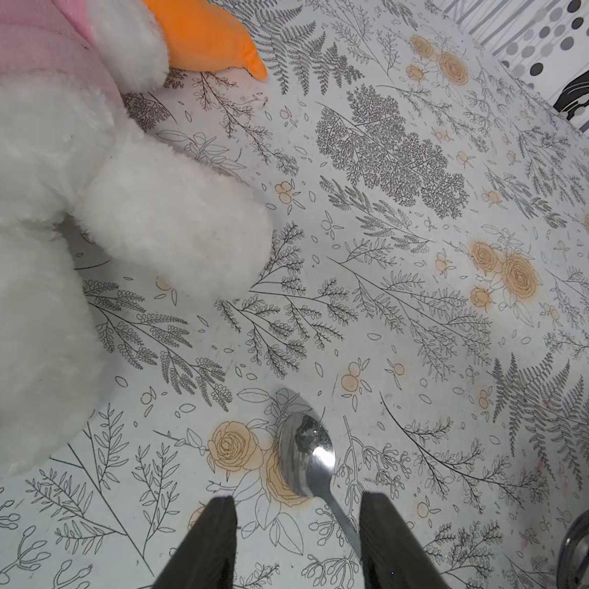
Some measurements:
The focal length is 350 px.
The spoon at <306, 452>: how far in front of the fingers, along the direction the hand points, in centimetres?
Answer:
around 8.2 centimetres
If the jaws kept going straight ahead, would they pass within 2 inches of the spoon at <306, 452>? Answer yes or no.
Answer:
no
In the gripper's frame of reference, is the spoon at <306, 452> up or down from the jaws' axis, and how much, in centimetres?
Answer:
down 7.0 centimetres
